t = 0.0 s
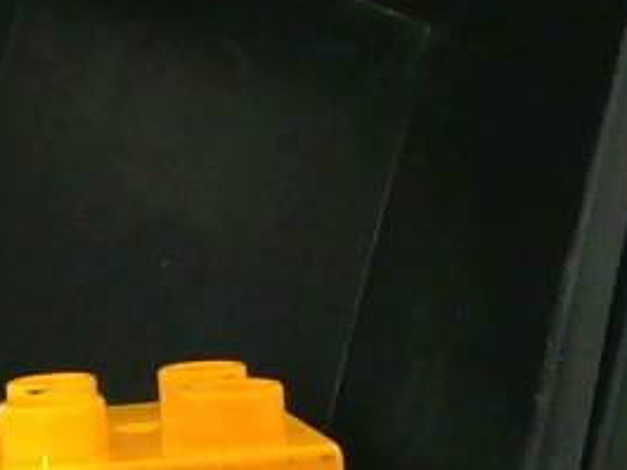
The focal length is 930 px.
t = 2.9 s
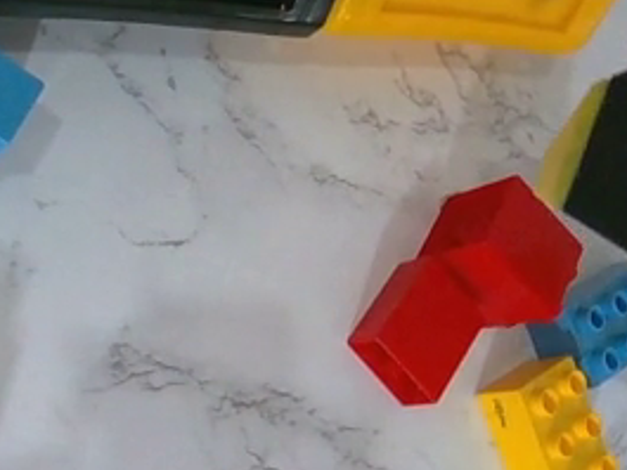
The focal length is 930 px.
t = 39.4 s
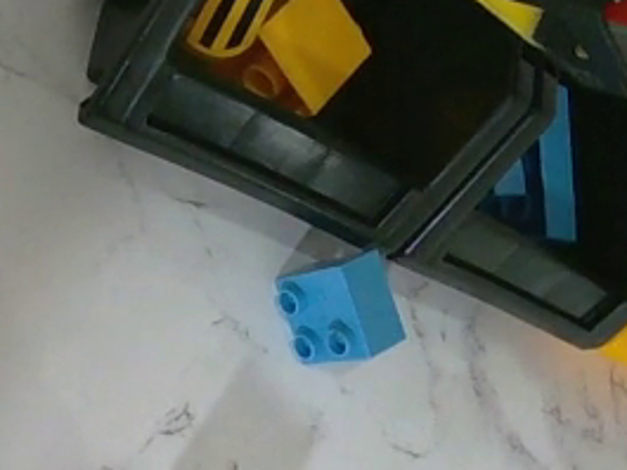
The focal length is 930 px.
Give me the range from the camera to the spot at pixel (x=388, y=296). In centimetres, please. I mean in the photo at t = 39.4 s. 31.0
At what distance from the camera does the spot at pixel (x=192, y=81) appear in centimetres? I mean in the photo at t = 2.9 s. 28.9
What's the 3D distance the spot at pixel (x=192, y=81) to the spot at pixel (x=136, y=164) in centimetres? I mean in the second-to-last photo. 3.6
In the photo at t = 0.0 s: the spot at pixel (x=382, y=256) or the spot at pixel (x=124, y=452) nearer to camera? spot at pixel (x=124, y=452)
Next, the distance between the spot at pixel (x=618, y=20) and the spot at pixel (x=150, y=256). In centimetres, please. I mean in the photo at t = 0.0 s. 10.4
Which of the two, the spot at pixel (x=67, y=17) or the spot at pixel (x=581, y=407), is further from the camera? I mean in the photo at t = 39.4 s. spot at pixel (x=581, y=407)
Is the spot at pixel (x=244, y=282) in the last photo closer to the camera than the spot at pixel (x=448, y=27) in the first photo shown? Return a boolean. False
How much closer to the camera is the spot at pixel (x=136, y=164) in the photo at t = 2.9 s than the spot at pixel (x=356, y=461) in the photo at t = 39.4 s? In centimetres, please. 6.1
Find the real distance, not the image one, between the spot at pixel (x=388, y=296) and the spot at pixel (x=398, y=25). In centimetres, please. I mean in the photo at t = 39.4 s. 9.5
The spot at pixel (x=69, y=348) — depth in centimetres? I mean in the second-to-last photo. 24.5
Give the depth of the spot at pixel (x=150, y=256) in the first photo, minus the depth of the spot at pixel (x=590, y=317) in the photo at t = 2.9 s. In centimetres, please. -13.4
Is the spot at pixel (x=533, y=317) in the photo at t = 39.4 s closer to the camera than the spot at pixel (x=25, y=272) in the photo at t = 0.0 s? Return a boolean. False
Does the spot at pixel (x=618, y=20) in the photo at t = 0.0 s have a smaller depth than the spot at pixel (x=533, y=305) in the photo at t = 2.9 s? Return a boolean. True
